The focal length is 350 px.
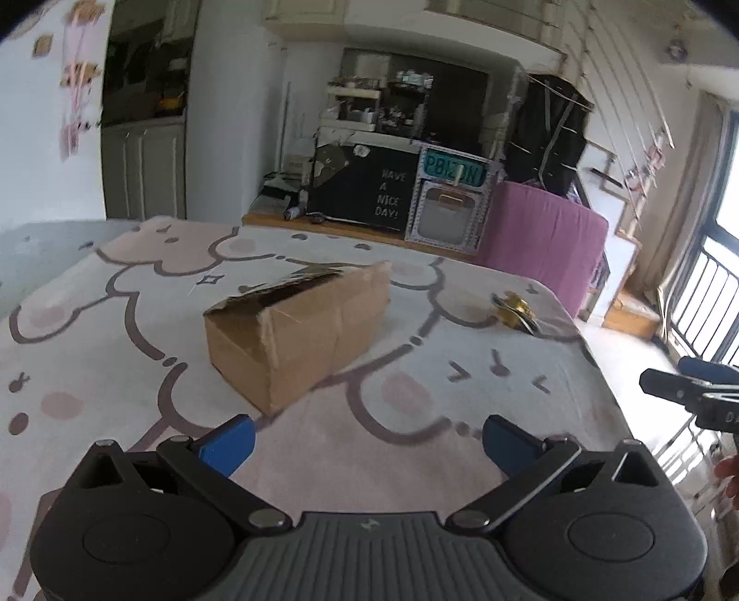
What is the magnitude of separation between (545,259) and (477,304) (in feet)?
5.249

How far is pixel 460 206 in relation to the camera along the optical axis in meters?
1.823

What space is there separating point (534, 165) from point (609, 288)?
1.067m

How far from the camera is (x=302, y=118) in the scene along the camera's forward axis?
1978 mm

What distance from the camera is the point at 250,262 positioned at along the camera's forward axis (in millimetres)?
440

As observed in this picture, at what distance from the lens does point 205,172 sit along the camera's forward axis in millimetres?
1823

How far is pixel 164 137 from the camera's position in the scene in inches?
66.48

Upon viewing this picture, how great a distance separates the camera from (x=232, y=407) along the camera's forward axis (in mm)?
249

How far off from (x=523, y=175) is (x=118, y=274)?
1894 millimetres

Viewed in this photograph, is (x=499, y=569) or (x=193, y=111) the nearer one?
(x=499, y=569)

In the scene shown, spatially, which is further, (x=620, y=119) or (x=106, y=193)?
(x=106, y=193)

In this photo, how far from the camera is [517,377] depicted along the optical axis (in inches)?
12.88

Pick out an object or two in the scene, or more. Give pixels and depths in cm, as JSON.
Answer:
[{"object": "desk", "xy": [415, 453], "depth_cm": 24.2}]

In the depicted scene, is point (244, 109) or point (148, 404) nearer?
point (148, 404)

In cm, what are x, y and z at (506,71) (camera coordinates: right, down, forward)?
(81.5, -157.2, 146.7)

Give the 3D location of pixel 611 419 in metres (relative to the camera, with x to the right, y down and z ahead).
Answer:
(0.251, 0.084, 0.286)

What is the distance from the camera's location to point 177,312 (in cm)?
33.0

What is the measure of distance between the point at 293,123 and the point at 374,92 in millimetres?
683
